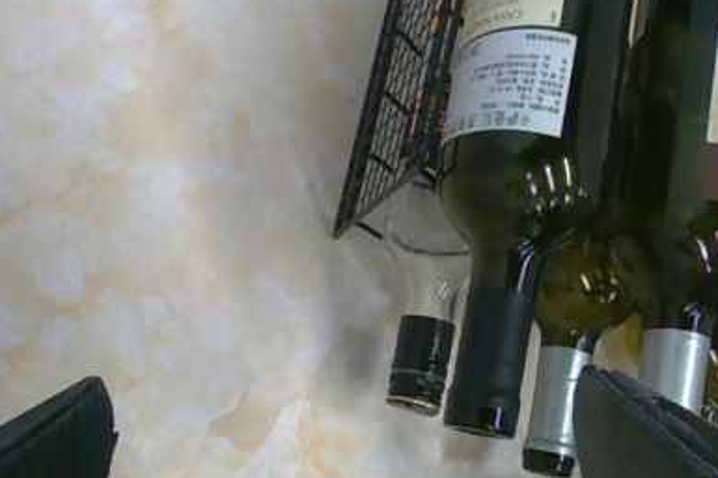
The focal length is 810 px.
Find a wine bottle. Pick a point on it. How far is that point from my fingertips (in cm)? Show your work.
Where the fingertips would meet: at (352, 392), depth: about 14.9 cm
Wine bottle: at (545, 34), depth: about 32.7 cm
Ahead = object depth - fingertip depth = 32.7 - 14.9 = 17.8 cm
Right of the fingertips: about 7.8 cm
Down from the fingertips: about -12.2 cm
Distance = sqrt(ahead^2 + right^2 + down^2) = sqrt(17.8^2 + 7.8^2 + (-12.2)^2) = 22.9 cm
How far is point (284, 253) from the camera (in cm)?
46.6
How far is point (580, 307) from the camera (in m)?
0.45
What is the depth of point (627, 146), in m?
0.38
